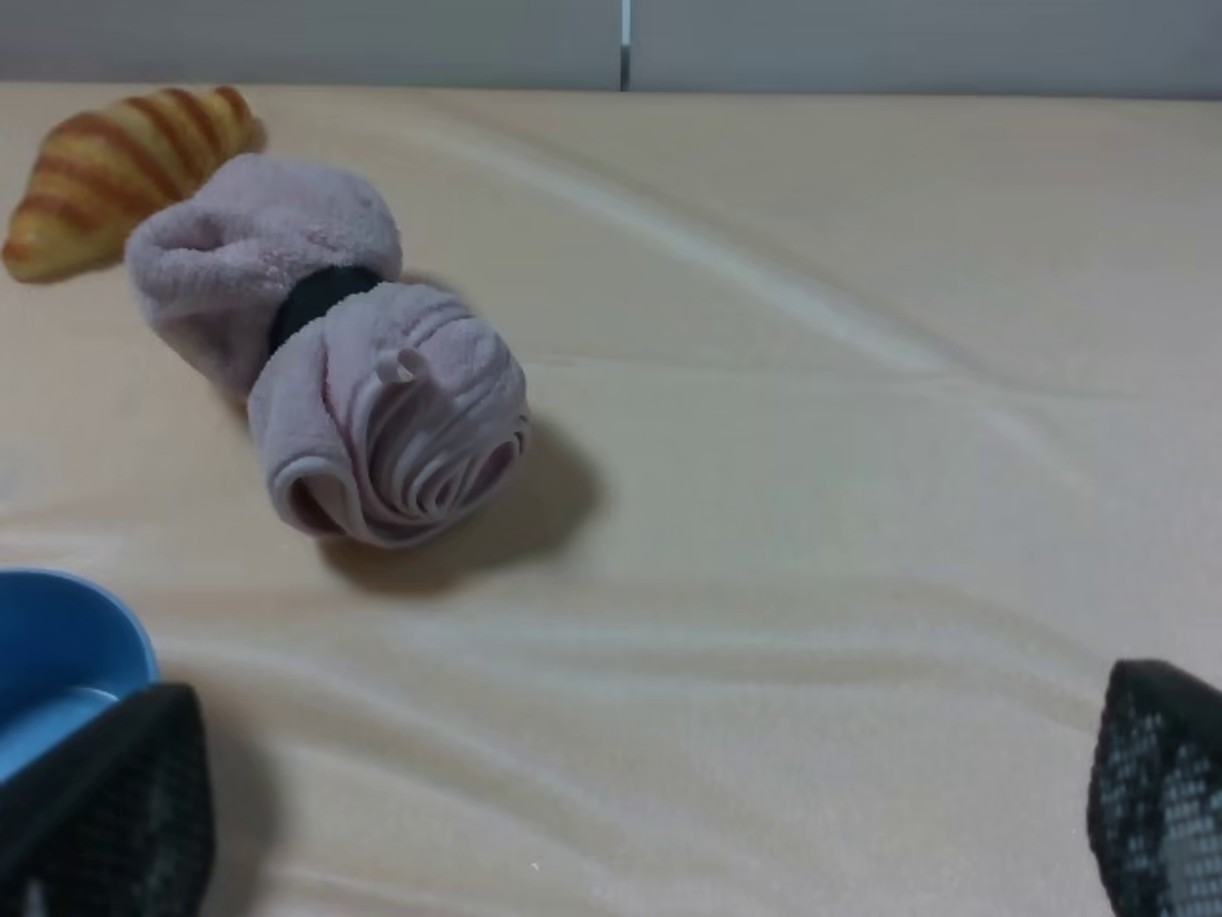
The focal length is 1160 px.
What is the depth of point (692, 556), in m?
0.455
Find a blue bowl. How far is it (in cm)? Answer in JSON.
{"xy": [73, 644], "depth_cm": 40.3}
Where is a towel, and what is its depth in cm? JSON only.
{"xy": [384, 396], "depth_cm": 40.7}
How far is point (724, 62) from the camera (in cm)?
65.3
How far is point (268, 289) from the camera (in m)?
0.451
